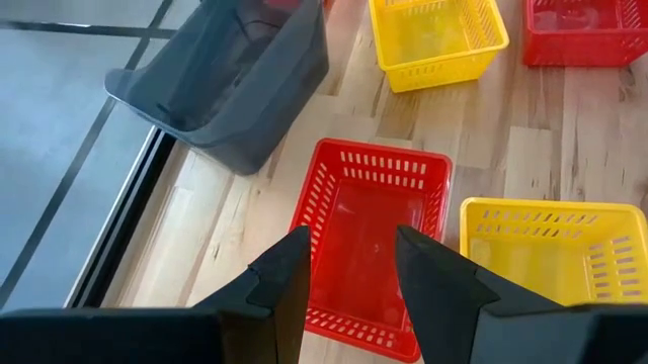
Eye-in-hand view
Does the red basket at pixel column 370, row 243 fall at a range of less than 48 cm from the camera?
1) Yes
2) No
1)
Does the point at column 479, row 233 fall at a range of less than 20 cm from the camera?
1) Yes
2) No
2)
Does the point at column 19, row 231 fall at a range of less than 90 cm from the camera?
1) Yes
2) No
2)
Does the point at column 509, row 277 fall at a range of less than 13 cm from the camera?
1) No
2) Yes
1)
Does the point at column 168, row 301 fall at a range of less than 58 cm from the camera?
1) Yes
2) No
1)
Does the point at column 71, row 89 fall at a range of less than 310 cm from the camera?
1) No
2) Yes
2)
